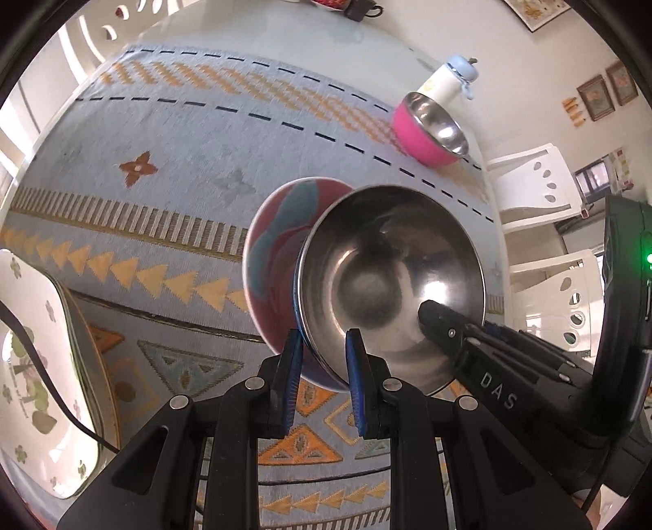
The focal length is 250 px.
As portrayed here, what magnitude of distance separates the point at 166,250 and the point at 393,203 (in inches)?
6.86

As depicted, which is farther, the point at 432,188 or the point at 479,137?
the point at 479,137

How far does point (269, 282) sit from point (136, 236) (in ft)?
0.453

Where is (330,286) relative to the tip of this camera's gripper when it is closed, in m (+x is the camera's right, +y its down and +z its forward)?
(0.004, -0.026, 0.022)

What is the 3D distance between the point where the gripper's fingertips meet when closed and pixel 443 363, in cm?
8.2

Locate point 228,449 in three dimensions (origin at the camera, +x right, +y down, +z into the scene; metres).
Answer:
(-0.024, 0.045, 0.048)

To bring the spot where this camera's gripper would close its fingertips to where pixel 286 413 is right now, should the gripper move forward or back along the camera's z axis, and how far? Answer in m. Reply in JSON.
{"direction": "back", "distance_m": 0.061}

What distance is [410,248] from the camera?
0.163 metres

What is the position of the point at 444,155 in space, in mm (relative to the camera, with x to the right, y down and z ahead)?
(159, -153, 274)

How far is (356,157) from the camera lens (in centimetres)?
27.7

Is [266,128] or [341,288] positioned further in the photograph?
[266,128]

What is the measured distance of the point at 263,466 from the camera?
0.159m

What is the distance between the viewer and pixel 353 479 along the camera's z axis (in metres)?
0.183

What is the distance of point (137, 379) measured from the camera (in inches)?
5.53

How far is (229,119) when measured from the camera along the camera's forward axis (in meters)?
0.224

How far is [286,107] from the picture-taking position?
0.846ft

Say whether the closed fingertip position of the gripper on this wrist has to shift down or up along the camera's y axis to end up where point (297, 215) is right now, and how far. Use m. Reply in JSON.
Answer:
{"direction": "up", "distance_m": 0.067}

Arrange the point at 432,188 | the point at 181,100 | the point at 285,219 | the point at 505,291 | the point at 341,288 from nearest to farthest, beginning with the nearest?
the point at 285,219 → the point at 341,288 → the point at 181,100 → the point at 432,188 → the point at 505,291

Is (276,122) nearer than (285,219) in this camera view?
No

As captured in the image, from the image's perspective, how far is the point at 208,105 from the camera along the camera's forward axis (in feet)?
0.713

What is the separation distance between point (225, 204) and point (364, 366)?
17.9cm

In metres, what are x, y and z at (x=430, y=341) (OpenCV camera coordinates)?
(0.073, 0.048, 0.155)

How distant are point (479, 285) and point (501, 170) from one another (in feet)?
3.774

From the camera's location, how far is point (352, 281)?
6.31 inches

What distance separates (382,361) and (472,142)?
0.597 m

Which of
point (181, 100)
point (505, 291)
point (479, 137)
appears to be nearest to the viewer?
point (181, 100)

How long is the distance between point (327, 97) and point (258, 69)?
0.359 ft
